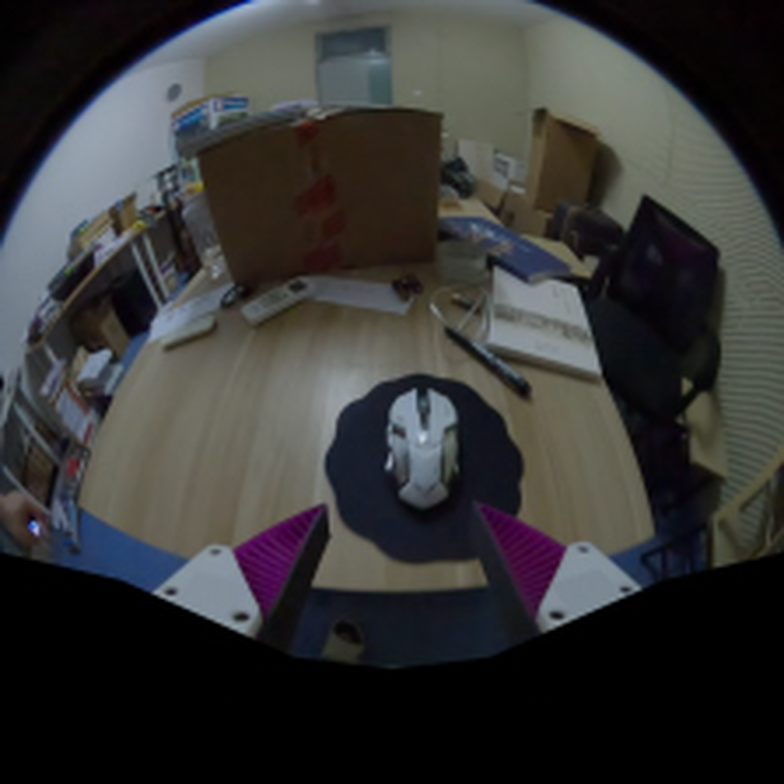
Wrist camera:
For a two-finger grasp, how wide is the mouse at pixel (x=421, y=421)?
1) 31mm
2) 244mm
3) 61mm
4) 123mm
3)
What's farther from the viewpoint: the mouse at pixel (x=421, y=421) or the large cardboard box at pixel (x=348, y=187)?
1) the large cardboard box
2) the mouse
1)
